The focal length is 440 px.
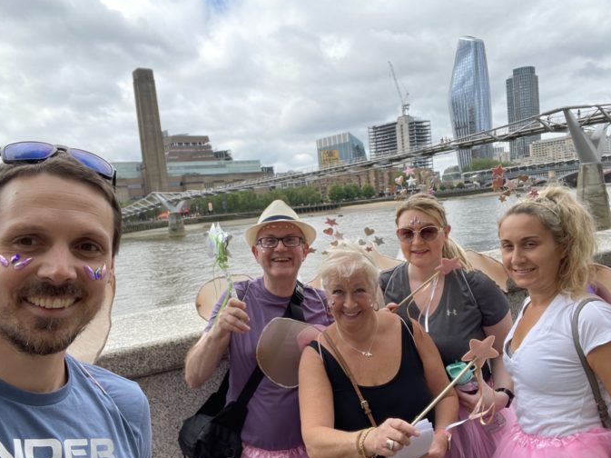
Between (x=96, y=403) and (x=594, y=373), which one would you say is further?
(x=594, y=373)

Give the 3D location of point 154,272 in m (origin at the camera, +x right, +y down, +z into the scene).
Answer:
(-7.74, 2.22, 22.55)

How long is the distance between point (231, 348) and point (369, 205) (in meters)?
31.2

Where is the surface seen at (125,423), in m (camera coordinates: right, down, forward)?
(-0.54, 0.58, 1.30)

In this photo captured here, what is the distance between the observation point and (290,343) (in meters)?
2.01

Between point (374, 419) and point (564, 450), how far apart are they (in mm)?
779

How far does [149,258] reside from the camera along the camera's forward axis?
28460 mm

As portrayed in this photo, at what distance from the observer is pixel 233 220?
54600 millimetres

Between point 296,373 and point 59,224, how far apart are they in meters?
1.25

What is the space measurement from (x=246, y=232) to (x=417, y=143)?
12065 mm

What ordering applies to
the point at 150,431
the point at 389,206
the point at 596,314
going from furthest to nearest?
the point at 389,206 → the point at 596,314 → the point at 150,431

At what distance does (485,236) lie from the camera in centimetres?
1739

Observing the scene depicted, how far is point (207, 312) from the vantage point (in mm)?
2358

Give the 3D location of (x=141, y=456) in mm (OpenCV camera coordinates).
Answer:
(-497, 687, 1317)

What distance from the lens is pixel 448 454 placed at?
2.23m

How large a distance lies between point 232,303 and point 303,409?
21.2 inches

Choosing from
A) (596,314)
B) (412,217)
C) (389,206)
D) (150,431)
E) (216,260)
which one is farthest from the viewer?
(389,206)

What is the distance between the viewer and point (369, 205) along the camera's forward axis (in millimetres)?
33005

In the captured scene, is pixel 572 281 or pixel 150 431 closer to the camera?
pixel 150 431

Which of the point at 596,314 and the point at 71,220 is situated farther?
the point at 596,314

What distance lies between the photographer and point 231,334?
210 cm

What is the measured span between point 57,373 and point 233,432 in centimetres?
108

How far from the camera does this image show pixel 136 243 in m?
41.1
